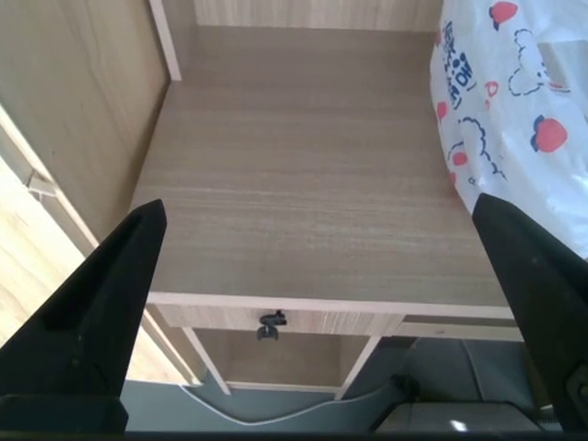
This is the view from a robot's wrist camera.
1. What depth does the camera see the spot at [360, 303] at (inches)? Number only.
15.4
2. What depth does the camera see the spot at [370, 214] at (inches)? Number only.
17.8
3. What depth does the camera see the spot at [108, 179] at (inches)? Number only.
17.0
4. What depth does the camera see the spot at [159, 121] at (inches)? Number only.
20.3
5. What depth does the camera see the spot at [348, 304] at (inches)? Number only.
15.5
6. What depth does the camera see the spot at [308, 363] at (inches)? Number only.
36.4
